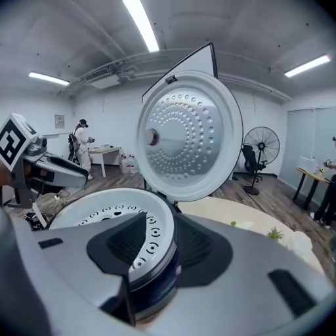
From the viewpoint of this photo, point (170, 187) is twenty-two centimetres away.
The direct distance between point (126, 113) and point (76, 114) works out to two hundred fifty-nine centimetres.
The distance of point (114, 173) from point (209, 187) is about three hundred twelve centimetres.
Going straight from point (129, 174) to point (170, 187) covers two hundred seventy-two centimetres.
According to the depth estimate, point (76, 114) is two hundred eighty-six centimetres from the camera.
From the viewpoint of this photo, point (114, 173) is two hundred seventy-eight centimetres away.
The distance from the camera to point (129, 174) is two hundred seventy centimetres.
